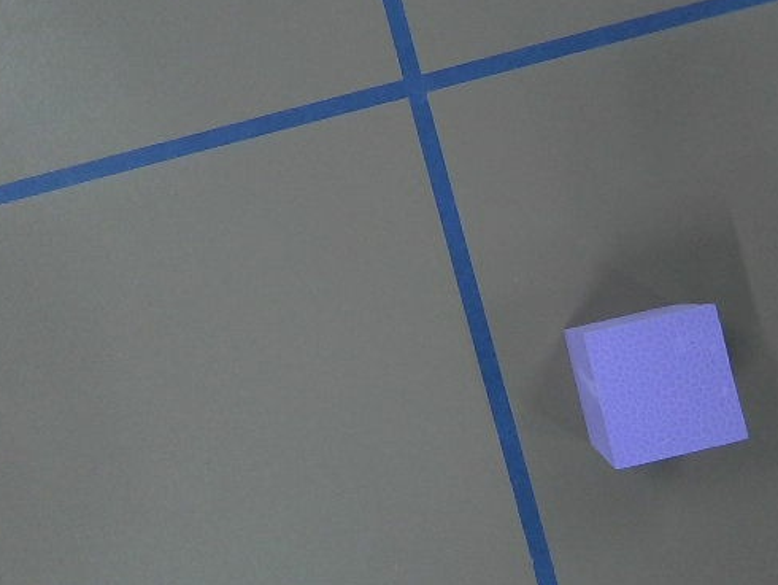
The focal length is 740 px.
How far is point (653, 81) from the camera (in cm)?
39.9
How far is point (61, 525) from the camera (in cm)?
38.3
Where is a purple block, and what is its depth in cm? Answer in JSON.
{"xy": [654, 382], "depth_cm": 32.4}
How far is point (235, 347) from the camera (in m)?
0.39
